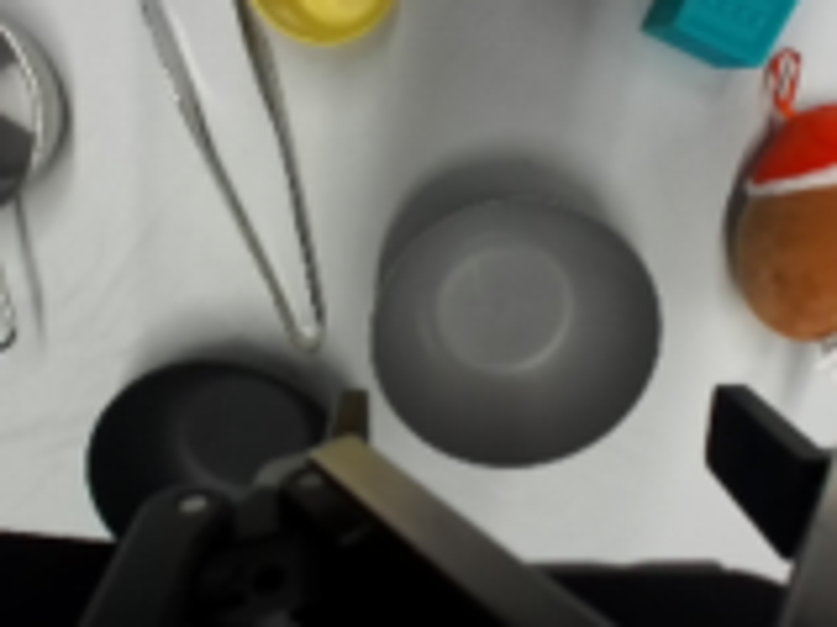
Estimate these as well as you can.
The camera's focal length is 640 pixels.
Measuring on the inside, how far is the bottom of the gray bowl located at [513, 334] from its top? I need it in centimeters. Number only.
5
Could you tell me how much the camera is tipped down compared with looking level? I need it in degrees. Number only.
71
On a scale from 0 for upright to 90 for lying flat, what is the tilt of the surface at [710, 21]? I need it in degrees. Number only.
86
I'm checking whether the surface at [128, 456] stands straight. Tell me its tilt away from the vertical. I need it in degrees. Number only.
33
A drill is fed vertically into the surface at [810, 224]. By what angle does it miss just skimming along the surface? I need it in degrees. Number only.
55
